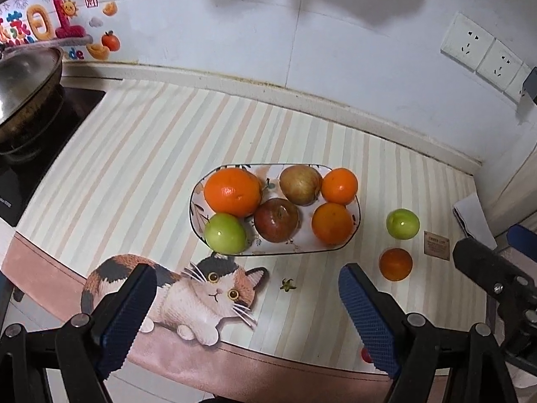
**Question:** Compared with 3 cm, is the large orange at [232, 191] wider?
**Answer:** Yes.

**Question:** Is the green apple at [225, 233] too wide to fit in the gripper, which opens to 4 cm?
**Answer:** Yes.

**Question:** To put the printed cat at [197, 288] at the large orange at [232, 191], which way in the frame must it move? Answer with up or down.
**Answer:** up

